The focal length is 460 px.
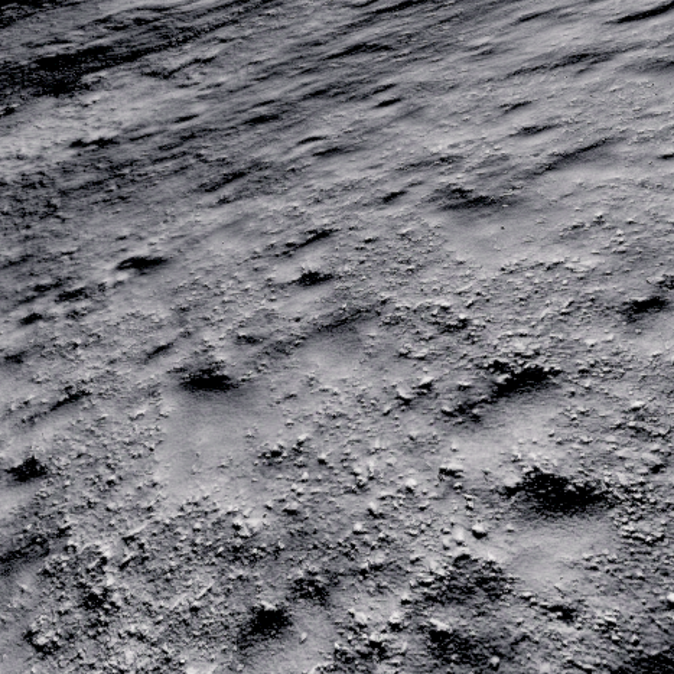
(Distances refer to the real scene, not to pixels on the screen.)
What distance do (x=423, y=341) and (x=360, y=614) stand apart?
255 cm

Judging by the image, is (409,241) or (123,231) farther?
(123,231)

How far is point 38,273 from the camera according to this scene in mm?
10308

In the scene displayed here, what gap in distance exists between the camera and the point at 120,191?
39.6 feet

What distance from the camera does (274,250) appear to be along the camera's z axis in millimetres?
7302

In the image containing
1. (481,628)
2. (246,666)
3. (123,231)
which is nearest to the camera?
(481,628)

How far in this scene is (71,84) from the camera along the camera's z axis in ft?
77.1

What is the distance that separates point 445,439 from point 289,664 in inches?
77.8

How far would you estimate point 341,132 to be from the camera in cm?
980

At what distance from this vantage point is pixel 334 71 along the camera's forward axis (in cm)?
1302

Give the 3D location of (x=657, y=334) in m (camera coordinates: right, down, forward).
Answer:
(2.76, -0.02, 3.75)

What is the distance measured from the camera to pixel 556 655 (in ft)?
8.59

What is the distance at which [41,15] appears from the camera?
36.7 meters

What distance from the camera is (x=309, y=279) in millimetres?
6378

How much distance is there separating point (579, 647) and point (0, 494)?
615 centimetres

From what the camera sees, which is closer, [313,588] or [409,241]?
[313,588]

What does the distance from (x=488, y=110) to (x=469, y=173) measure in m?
2.10

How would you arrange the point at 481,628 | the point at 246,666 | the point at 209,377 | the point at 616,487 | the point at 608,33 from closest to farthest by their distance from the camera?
the point at 481,628, the point at 616,487, the point at 246,666, the point at 209,377, the point at 608,33

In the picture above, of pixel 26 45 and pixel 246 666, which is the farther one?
pixel 26 45

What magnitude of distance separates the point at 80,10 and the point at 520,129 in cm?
3984

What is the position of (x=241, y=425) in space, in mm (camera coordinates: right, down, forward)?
(-981, 927, 4954)

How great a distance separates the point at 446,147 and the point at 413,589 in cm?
668

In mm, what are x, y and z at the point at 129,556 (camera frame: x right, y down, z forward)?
(-1867, 1994, 4362)
